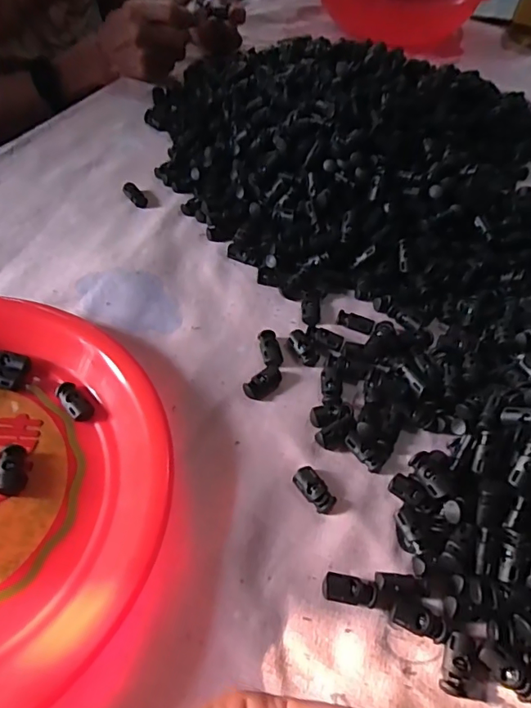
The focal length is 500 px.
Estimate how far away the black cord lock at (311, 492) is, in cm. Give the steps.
Opposite edges: (298, 469), (331, 510)
Physical size ≈ 3.2 cm
Size in pixels = √((331 - 298)² + (510 - 469)²) = 53 px
Depth = focal length × physical size / size in pixels = 500 × 3.2 / 53 = 30.2 cm
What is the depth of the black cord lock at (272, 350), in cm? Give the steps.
Opposite edges: (266, 329), (276, 366)
Physical size ≈ 2.8 cm
Size in pixels = √((276 - 266)² + (366 - 329)²) = 38 px
Depth = focal length × physical size / size in pixels = 500 × 2.8 / 38 = 36.8 cm
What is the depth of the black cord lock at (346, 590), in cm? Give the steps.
Opposite edges: (322, 585), (377, 595)
Physical size ≈ 3.0 cm
Size in pixels = √((377 - 322)² + (595 - 585)²) = 56 px
Depth = focal length × physical size / size in pixels = 500 × 3.0 / 56 = 26.8 cm
